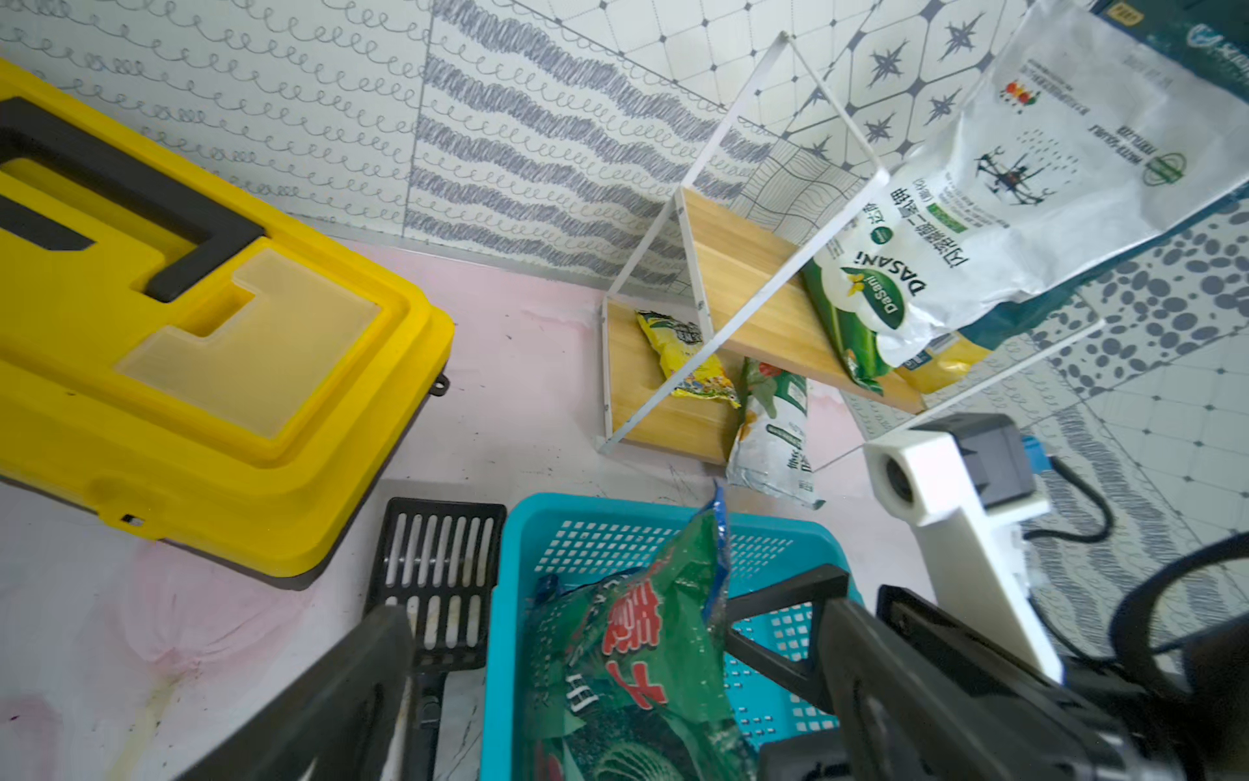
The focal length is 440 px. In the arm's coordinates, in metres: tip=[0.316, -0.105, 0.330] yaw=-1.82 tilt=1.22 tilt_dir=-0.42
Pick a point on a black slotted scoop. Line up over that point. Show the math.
Black slotted scoop: at (436, 560)
Spot straight below the gripper: (435, 732)
Error right in the image ≈ -0.026 m
Error up in the image ≈ 0.107 m
Image right, in the arm's axes = (cos(yaw), sin(yaw)) = (cos(-1.82), sin(-1.82)) = (-0.247, -0.969)
Image up, in the arm's axes = (-sin(yaw), cos(yaw)) = (0.969, -0.247)
Move = error right × image right + error up × image up = -0.026 × (-0.247, -0.969) + 0.107 × (0.969, -0.247) = (0.110, -0.001) m
Target = tip + move = (0.316, -0.105) + (0.110, -0.001) = (0.426, -0.106) m
Distance to move = √(0.110² + (-0.001)²) = 0.110 m
Lined up before the move (within 0.02 m)? 0.110 ≥ 0.02, so no
